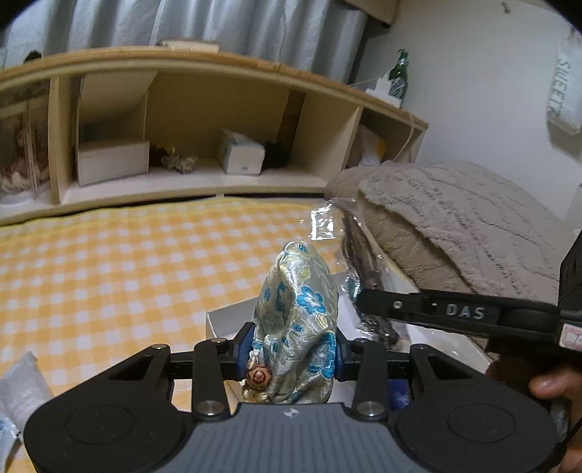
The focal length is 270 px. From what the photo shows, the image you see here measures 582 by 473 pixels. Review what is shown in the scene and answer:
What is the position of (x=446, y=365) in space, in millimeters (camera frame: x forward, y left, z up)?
(78, -54, -34)

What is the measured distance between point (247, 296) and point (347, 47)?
0.98 metres

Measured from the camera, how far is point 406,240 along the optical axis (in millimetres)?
537

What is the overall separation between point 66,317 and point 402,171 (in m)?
0.68

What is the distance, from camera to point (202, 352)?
9.1 centimetres

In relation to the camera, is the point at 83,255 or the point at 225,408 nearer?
the point at 225,408

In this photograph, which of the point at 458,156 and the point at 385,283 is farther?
the point at 458,156

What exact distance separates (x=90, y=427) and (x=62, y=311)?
323 mm

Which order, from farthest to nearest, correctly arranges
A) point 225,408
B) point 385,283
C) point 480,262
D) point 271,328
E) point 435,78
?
point 435,78 > point 480,262 > point 385,283 > point 271,328 > point 225,408

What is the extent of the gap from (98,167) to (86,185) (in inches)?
1.87

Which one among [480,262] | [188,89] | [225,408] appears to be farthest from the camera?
[188,89]

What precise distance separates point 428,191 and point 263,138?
54.1 centimetres

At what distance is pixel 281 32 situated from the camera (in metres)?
0.63

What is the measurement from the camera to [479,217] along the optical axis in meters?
0.44

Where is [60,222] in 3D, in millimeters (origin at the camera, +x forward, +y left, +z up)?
(356, 418, 77)

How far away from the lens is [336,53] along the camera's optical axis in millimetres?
763

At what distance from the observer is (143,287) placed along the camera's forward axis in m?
0.33

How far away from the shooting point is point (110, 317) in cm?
28.0

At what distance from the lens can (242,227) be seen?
500 mm

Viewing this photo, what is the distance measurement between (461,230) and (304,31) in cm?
78.5

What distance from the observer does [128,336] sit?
0.896ft

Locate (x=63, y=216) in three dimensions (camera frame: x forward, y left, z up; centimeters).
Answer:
(37.9, 43.4, 9.4)
